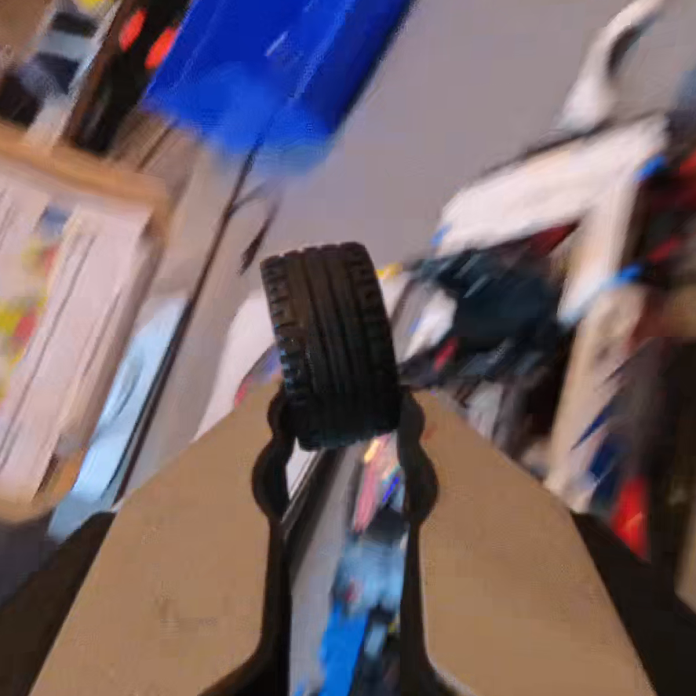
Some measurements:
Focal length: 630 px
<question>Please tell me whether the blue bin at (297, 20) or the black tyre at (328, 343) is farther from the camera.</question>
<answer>The blue bin</answer>
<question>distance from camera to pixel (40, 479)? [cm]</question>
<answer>52.4 cm</answer>
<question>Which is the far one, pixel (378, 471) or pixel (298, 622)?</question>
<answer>Pixel (298, 622)</answer>
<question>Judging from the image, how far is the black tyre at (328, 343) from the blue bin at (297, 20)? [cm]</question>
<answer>79.0 cm</answer>
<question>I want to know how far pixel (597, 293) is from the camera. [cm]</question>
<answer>24.1 cm</answer>
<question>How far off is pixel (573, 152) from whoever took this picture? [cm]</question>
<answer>29.0 cm</answer>
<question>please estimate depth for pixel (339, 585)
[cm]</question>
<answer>23.9 cm</answer>
